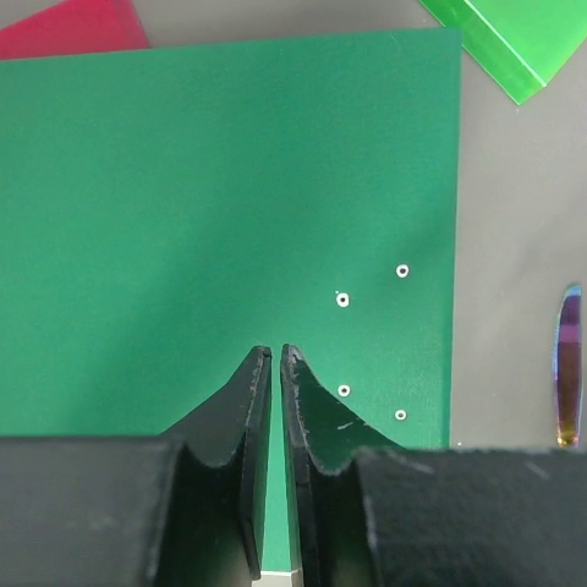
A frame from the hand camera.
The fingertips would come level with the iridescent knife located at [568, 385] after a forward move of 97 mm.
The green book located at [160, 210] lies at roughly 256 mm from the camera.
